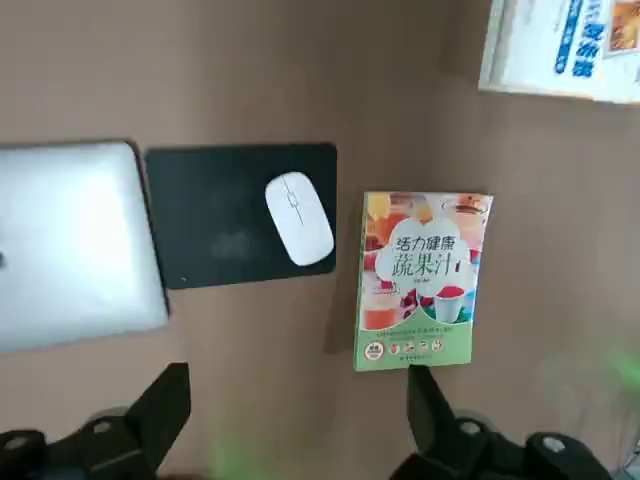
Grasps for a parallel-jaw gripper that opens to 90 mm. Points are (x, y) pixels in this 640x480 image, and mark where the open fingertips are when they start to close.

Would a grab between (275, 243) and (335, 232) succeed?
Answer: Yes

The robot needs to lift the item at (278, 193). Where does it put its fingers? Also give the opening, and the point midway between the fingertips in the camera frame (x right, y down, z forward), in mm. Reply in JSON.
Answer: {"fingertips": [[267, 231], [329, 205]], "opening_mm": 78, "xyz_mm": [-27, -32, 459]}

